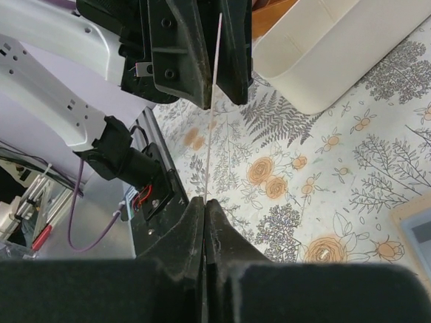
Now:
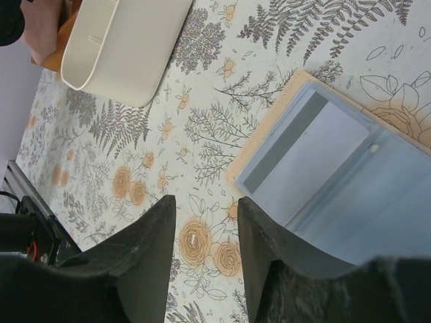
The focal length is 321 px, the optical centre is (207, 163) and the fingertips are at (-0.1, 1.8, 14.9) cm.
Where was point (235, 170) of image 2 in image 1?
[404, 212]
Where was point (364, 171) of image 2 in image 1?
out of view
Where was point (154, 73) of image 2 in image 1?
[340, 88]
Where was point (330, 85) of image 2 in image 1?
out of view
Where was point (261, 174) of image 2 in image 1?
out of view
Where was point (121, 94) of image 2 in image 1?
[300, 97]
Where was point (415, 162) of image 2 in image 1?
out of view
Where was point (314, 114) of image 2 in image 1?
out of view
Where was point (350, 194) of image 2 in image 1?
out of view
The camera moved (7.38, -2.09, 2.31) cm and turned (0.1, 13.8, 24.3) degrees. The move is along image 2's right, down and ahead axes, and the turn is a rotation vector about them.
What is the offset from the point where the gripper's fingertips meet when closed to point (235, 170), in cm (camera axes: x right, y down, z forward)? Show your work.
Match in image 1: (404, 212)
Lens distortion: small
Without the rotation = (404, 212) rotated by (-0.1, -13.8, -24.3) degrees = (314, 146)
Shift in x = 314 − 235 = 79 px
Pixels from centre = 314 − 207 = 107 px
Depth = (focal length × move right − pixels from centre × move ahead) ÷ shift = (321 × 7.38 − 107 × 2.31) ÷ 79 = (2368.98 − 247.17) ÷ 79 = 2121.81 ÷ 79 = 26.9 cm
Right of the camera = (x − centre x) × depth ÷ focal length = (235 − 207) × 26.9 ÷ 321 = 2.3 cm
Down from the camera = (y − centre y) × depth ÷ focal length = (170 − 163) × 26.9 ÷ 321 = 0.6 cm
From the fingertips = (right, down, depth) − fingertips = (2.3, 0.6, 26.9) − (-0.1, 1.8, 14.9) = (2.4, -1.2, 12.0) cm
Between the fingers? no
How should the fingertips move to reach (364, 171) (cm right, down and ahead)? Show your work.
Match in image 1: out of view, so can't triangulate
Depth by eye ≈ 18.5 cm
Right of the camera = (x − centre x) × depth ÷ focal length = (364 − 207) × 18.5 ÷ 321 = 9.0 cm
Down from the camera = (y − centre y) × depth ÷ focal length = (171 − 163) × 18.5 ÷ 321 = 0.5 cm
From the fingertips = (right, down, depth) − fingertips = (9.0, 0.5, 18.5) − (-0.1, 1.8, 14.9) = (9.1, -1.3, 3.6) cm
Between the fingers? no
